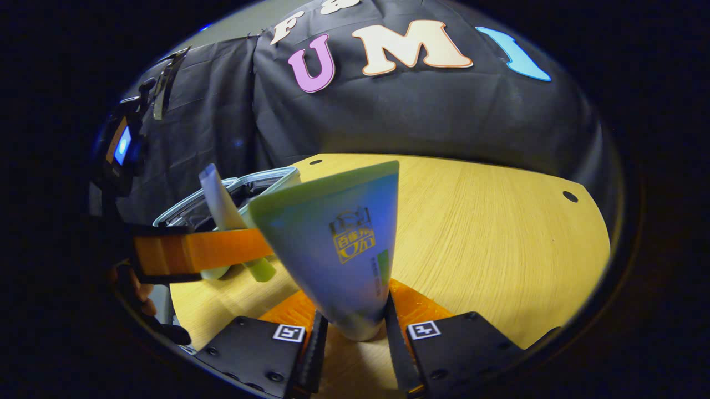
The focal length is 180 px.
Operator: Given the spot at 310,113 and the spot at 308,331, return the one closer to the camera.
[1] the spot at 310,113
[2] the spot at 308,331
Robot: 2
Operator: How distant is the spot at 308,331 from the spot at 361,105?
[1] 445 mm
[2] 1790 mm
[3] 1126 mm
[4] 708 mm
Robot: 4
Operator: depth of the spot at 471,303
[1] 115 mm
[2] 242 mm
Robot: 1
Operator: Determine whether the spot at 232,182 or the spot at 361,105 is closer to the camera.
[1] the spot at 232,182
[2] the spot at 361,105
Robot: 1
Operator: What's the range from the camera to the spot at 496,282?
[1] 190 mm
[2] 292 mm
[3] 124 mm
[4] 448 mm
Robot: 3
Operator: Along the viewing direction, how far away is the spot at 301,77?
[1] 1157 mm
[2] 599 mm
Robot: 2
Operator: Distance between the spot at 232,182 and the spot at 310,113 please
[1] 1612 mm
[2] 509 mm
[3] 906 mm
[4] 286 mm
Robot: 2
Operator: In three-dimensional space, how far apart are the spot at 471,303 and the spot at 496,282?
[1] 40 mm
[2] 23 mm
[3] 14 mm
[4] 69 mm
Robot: 1
